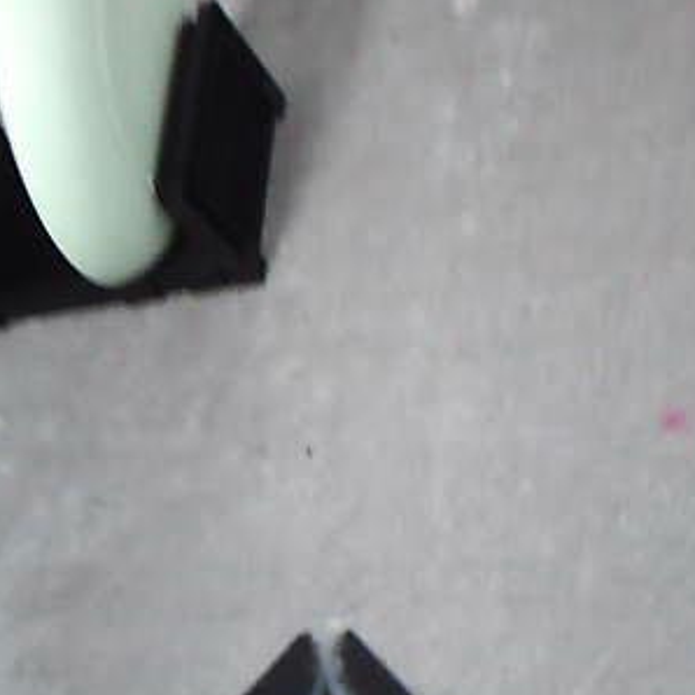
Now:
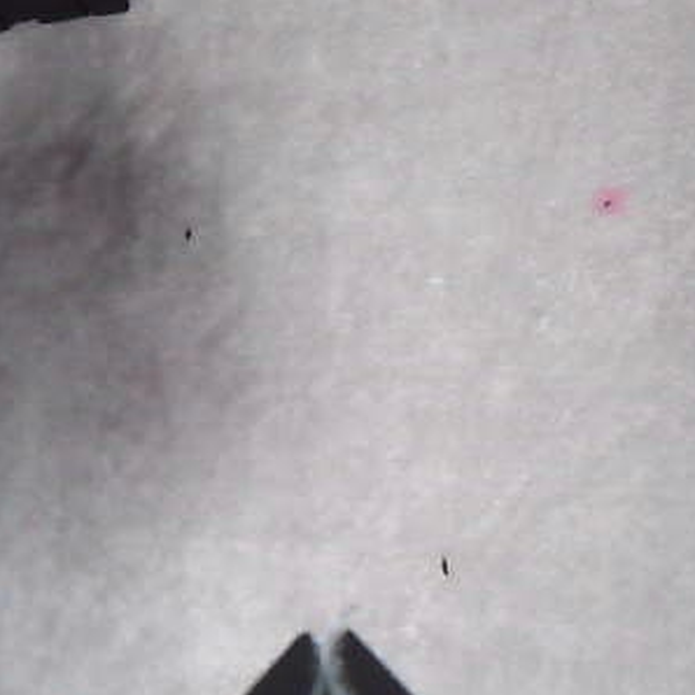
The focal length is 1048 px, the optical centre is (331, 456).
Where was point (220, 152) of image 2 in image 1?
[340, 388]
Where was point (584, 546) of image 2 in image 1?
out of view
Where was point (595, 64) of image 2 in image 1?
[655, 315]
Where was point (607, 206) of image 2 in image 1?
[672, 424]
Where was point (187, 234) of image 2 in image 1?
[309, 453]
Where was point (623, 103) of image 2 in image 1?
[680, 345]
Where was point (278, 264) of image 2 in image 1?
[389, 475]
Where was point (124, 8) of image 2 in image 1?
[261, 282]
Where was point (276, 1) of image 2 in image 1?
[388, 274]
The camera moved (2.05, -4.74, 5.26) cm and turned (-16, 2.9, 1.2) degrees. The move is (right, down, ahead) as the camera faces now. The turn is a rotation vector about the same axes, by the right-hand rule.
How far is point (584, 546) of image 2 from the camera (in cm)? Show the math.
In image 1: out of view, so can't triangulate
Depth by eye ≈ 34.1 cm
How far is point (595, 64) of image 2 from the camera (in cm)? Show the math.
In image 1: (655, 315)
Lens distortion: small
Corrected for the turn = (655, 315) rotated by (16, -2.9, -1.2) degrees = (615, -6)
Disparity in y = -6 - 64 = -70 px
Pixels from centre = -6 - 456 = -462 px
Depth = (focal length * move down - pixels from centre * move ahead) / disparity = (1048 * (-4.74) - (-462) * 5.26) / (-70) = (-4967.52 - (-2430.12)) / (-70) = -2537.4 / (-70) = 36.2 cm
